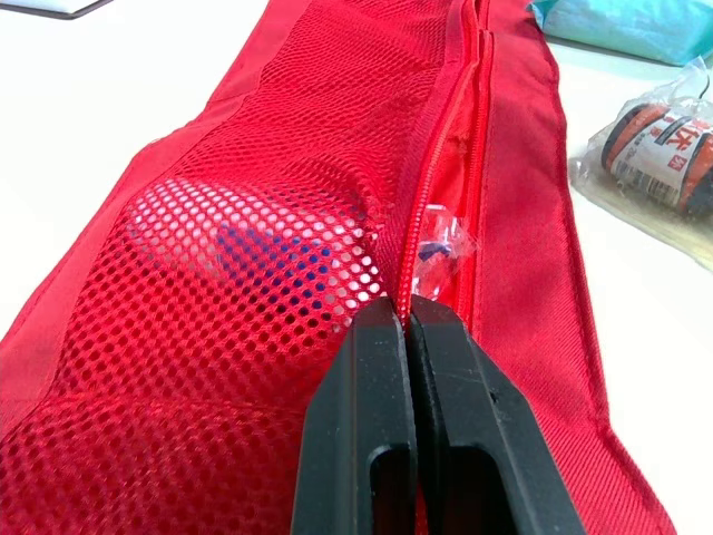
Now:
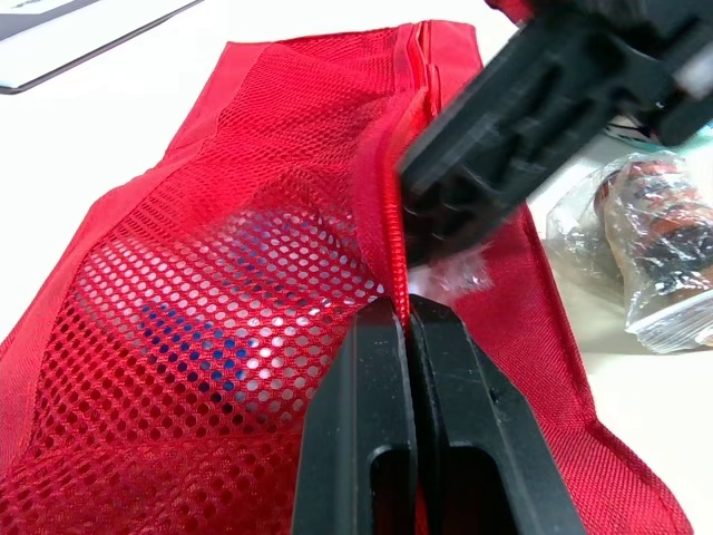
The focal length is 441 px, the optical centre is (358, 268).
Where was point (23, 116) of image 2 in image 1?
[80, 37]
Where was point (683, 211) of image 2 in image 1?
out of view
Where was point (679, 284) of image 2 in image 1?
out of view
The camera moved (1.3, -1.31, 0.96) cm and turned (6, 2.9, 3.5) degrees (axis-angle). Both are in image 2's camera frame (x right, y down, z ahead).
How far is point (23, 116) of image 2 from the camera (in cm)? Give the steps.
Same point in image 1: (80, 37)
Lens distortion: small
Without the rotation = (80, 37) rotated by (-6, -2.9, -3.5) degrees = (49, 104)
Parallax in x = 49 − 23 = 26 px
Pixels from centre = 49 − 358 = -309 px
Depth = (focal length × move right − pixels from centre × move ahead) ÷ parallax = (441 × 1.3 − (-309) × 0.96) ÷ 26 = (573.3 − (-296.64)) ÷ 26 = 869.94 ÷ 26 = 33.5 cm
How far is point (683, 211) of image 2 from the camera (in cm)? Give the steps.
Same point in image 1: out of view, so can't triangulate
Depth by eye ≈ 16.1 cm
